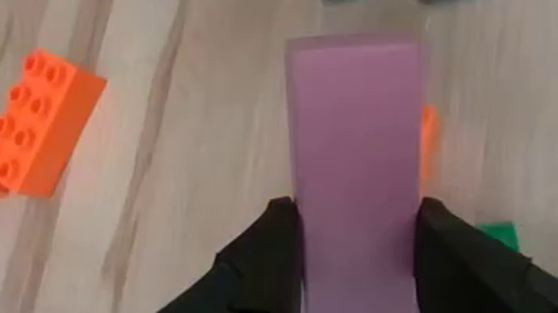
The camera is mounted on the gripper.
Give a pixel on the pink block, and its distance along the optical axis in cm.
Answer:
353,188, 9.4 centimeters
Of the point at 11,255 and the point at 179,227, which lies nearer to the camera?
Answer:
The point at 179,227
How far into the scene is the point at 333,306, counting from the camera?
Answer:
About 10.3 centimeters
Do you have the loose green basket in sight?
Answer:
Nope
